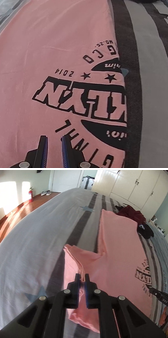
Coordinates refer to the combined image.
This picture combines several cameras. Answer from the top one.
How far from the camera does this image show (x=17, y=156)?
132 mm

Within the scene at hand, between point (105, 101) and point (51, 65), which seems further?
point (51, 65)

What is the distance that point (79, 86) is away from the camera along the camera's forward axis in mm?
180

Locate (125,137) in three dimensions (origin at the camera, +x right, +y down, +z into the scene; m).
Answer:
(0.048, 0.056, 0.134)

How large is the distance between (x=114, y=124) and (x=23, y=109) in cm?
12.4

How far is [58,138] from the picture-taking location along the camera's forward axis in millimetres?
144

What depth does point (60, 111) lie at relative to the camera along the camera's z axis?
0.535 feet

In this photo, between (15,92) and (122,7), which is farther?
(122,7)

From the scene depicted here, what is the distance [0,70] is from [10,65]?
22mm

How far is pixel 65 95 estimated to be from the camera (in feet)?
0.574

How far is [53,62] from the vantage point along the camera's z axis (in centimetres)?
21.4

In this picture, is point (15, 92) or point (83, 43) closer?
point (15, 92)

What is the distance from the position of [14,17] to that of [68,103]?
1.184 feet

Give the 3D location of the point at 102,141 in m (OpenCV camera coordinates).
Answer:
(0.023, 0.062, 0.137)

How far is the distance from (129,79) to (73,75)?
8.2 cm

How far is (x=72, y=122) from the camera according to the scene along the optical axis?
15.3 cm

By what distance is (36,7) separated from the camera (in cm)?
36.8

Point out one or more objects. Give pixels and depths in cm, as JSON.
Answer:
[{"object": "bed", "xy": [162, 62], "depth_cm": 20.4}]
